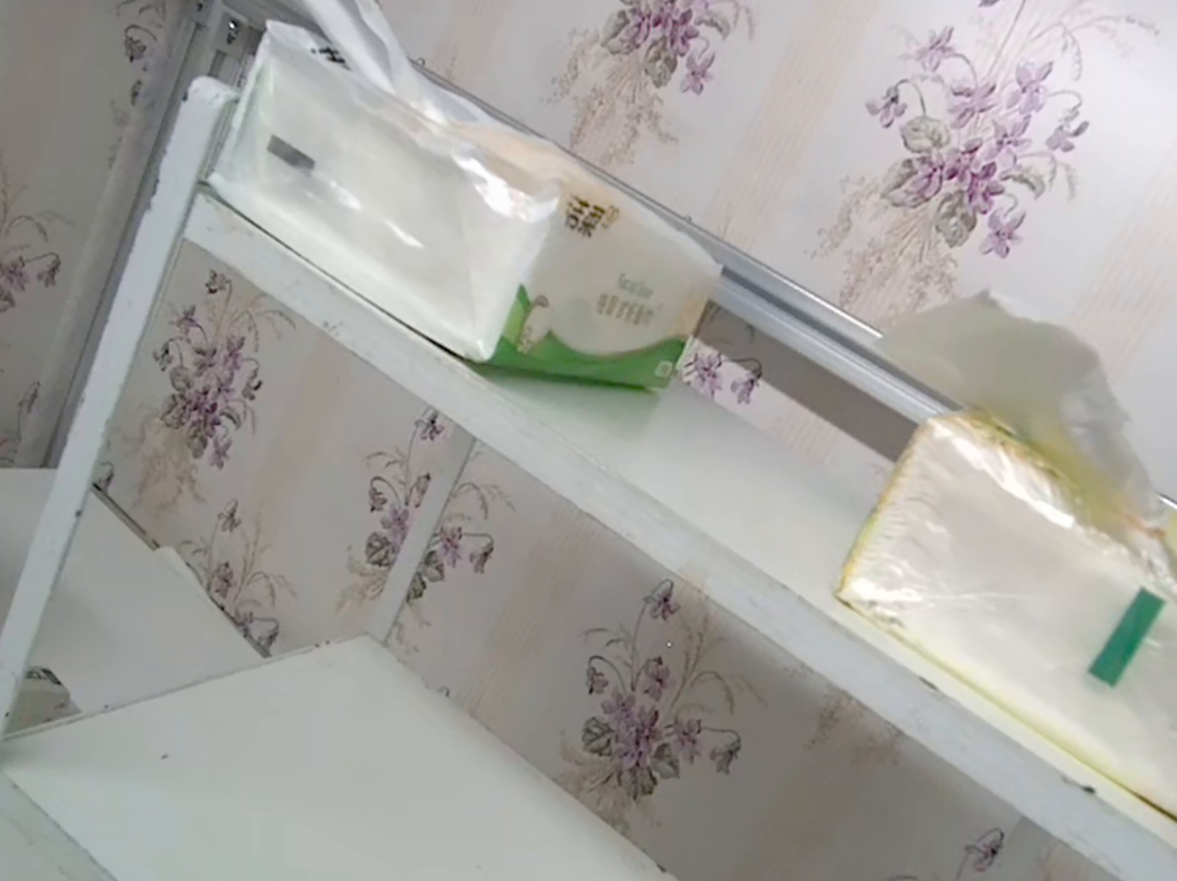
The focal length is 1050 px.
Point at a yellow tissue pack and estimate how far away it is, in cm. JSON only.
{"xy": [1113, 622], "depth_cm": 21.3}
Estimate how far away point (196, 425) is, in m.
0.835
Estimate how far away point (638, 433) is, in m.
0.288
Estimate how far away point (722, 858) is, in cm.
66.4
